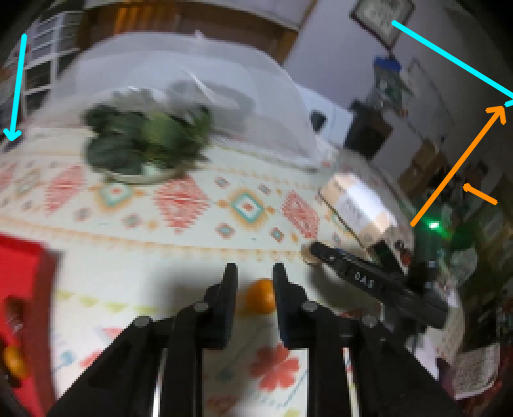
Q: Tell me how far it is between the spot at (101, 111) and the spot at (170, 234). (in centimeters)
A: Just about 22.6 centimetres.
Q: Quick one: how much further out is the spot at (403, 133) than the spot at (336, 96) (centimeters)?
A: My estimate is 32.3 centimetres.
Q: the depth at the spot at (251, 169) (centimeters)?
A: The spot at (251, 169) sits about 33.8 centimetres away.
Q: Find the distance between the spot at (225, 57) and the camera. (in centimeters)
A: 31.8 centimetres or so.
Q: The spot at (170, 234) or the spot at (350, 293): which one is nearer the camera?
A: It looks like the spot at (170, 234) is nearer.
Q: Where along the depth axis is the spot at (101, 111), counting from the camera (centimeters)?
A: Maybe 19.6 centimetres.
